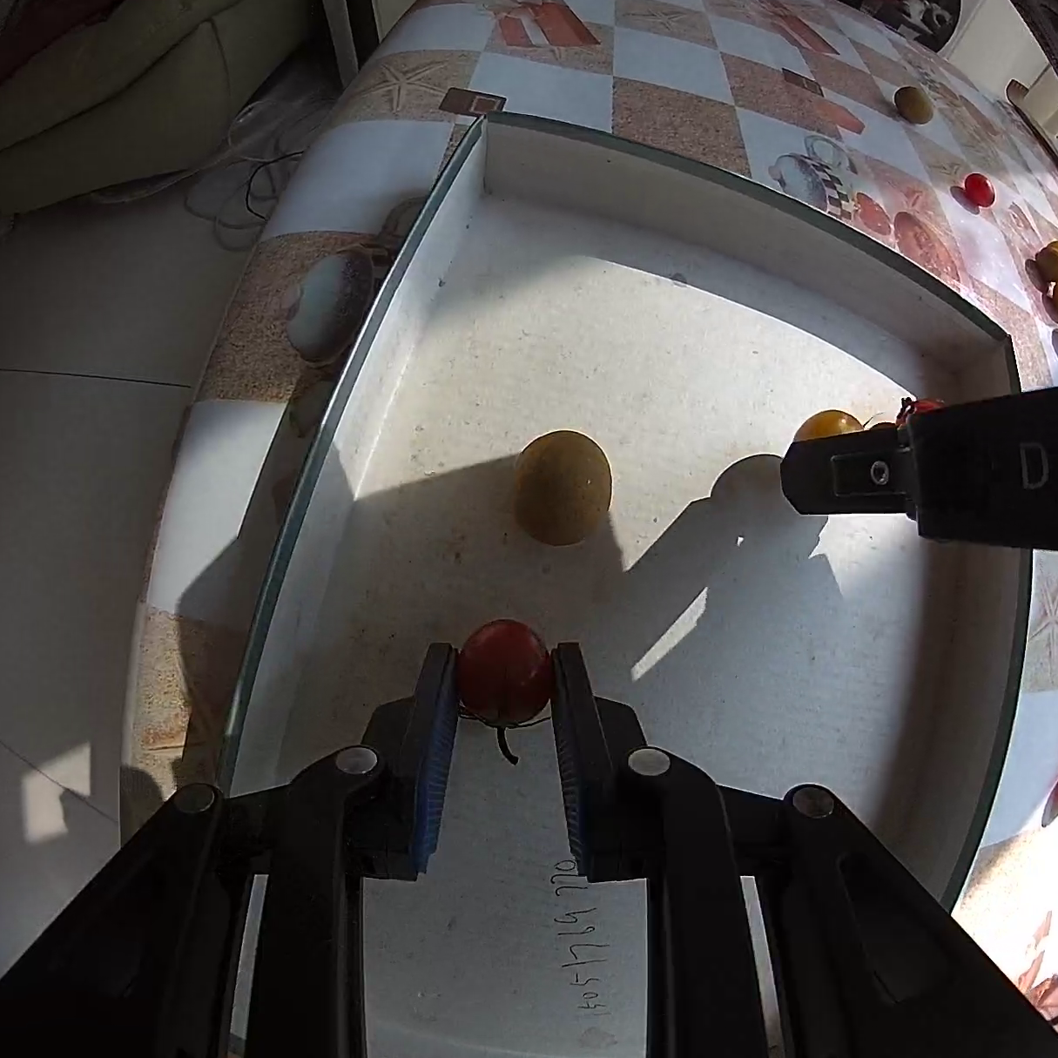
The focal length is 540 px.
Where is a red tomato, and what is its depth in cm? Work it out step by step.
Position in the image: (504, 669)
Edge pixels: (478, 720), (531, 628)
Span in pixels = sqrt((531 - 478)^2 + (720 - 628)^2) = 106 px
True span: about 2.3 cm
Distance from the camera = focal length * true span / span in pixels = 540 * 2.3 / 106 = 11.7 cm
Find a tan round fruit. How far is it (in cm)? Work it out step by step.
Position in the image: (563, 488)
Edge pixels: (562, 429), (562, 546)
Span in pixels = 546 - 429 = 117 px
True span: about 2.7 cm
Distance from the camera = focal length * true span / span in pixels = 540 * 2.7 / 117 = 12.5 cm
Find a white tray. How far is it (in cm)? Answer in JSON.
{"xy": [677, 171], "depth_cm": 13.6}
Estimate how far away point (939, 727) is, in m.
0.129
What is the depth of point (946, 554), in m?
0.142
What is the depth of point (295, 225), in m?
0.161
